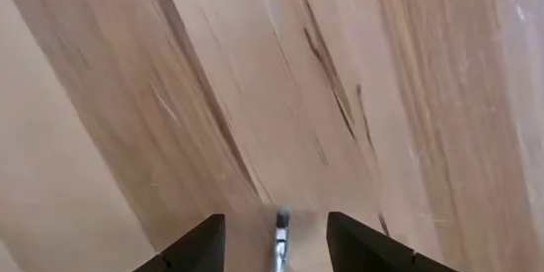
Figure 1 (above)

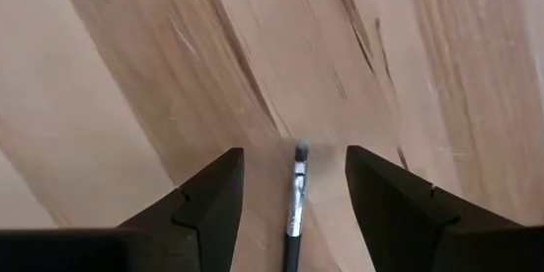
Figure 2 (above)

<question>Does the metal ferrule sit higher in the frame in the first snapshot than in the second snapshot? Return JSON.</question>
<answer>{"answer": "no"}</answer>
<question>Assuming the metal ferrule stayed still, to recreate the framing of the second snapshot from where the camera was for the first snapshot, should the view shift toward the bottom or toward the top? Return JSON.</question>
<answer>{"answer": "toward the bottom"}</answer>
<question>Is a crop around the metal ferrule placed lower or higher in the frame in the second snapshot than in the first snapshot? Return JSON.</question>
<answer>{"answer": "higher"}</answer>
